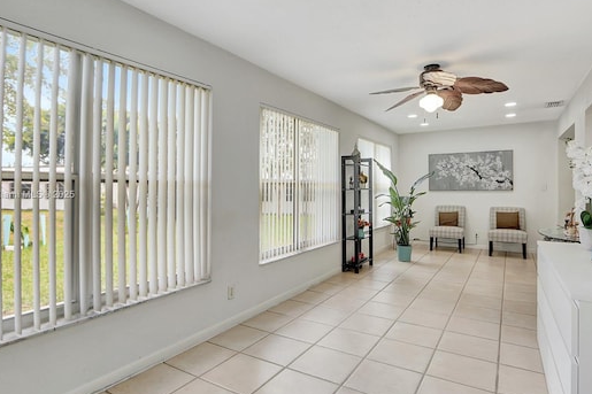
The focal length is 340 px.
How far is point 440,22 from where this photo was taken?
98.7 inches

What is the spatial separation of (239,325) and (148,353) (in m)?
0.91

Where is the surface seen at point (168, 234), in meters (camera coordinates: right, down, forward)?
(-0.96, 0.28, 2.54)

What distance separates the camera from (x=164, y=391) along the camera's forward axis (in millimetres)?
2136

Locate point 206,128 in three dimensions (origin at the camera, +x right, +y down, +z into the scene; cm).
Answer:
(-75, -58, 285)

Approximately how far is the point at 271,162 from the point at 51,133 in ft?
6.91

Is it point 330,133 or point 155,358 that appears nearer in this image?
point 155,358

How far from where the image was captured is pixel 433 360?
2508 millimetres

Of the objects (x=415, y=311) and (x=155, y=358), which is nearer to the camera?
(x=155, y=358)

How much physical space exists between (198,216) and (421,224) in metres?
6.03

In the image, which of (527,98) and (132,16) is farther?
(527,98)

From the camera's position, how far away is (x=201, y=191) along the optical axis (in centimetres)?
281

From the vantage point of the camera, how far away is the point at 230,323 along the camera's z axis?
3110 millimetres

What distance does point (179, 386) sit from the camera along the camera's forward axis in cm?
219

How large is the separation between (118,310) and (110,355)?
0.28m

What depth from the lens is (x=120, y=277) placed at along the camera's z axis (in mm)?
2257

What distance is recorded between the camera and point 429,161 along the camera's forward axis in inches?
293

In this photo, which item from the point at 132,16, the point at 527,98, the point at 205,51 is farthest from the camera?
the point at 527,98

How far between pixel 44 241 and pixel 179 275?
967 millimetres

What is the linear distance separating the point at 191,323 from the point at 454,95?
3.24 meters

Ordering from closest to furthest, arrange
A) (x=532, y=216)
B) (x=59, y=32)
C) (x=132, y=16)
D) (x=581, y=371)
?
(x=581, y=371) → (x=59, y=32) → (x=132, y=16) → (x=532, y=216)

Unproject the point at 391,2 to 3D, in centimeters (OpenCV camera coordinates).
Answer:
(63, -129, 225)

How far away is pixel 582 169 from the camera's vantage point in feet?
7.93
